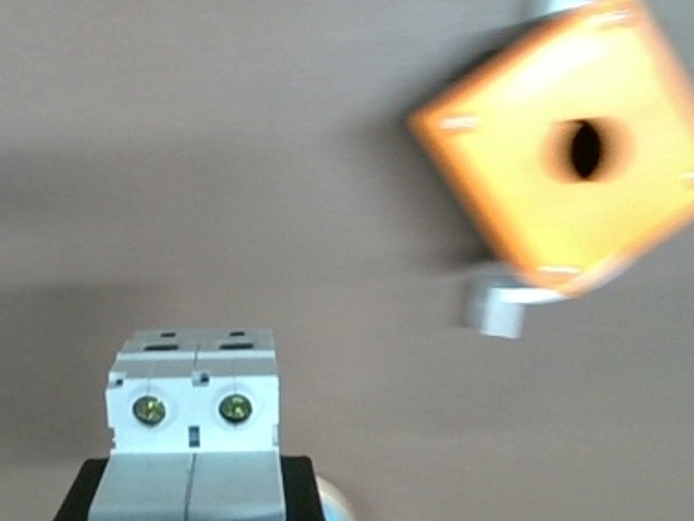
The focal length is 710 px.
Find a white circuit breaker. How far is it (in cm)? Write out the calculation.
Pixel: (188, 518)
Endpoints: (94, 501), (283, 501)
Size in the image = 283 − 94 = 189 px
True size ≈ 3.5 cm
Depth = focal length × true size ÷ size in the image = 710 × 3.5 ÷ 189 = 13.1 cm
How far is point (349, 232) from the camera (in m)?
0.305
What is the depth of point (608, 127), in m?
0.236
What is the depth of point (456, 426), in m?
0.320
